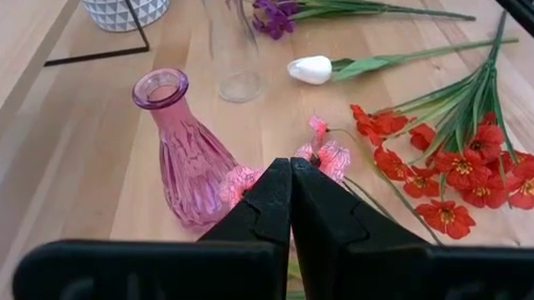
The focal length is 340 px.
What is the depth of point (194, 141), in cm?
23.9
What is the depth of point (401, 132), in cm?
33.2
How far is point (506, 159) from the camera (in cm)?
27.0
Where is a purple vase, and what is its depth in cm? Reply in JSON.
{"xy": [196, 159], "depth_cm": 24.4}
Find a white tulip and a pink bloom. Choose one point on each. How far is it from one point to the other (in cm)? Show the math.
White tulip: at (310, 69), depth: about 37.4 cm
Pink bloom: at (242, 176), depth: about 21.5 cm
Difference in the image plane: about 11.5 cm
Depth difference = 37.4 - 21.5 = 15.9 cm
Total distance = sqrt(difference in the image plane^2 + depth difference^2) = sqrt(11.5^2 + 15.9^2) = 19.6 cm
